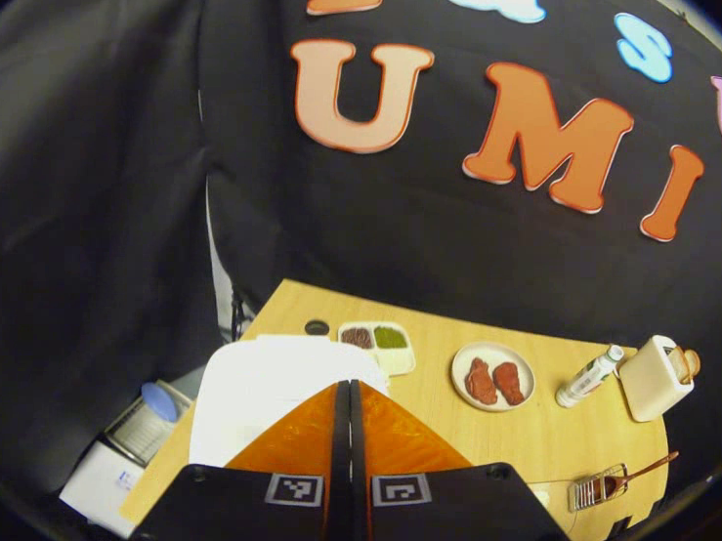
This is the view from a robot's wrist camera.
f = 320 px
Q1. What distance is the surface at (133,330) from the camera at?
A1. 26.8 inches

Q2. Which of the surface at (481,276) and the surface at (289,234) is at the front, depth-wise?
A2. the surface at (481,276)

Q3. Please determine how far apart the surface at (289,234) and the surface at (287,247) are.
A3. 2.4 inches

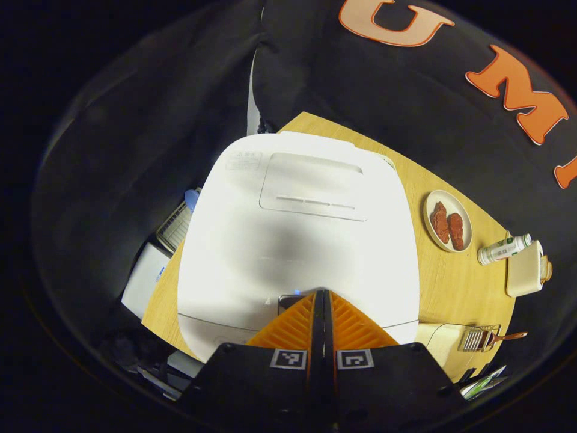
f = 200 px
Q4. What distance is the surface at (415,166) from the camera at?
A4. 20.2 inches

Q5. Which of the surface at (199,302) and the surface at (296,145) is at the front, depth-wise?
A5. the surface at (199,302)

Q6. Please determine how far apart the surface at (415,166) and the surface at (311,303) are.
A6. 24.3 inches

